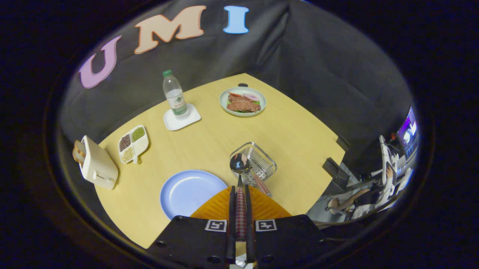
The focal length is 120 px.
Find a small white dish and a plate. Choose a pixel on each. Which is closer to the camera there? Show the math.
Small white dish: pixel (173, 124), depth ≈ 43.5 cm
Plate: pixel (238, 90), depth ≈ 57.9 cm
Compare the depths: 43.5 < 57.9
Closer to the camera: small white dish
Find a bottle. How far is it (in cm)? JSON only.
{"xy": [172, 88], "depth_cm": 32.7}
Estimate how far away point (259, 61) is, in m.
0.765
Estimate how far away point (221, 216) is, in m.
0.075
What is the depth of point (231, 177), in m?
0.336
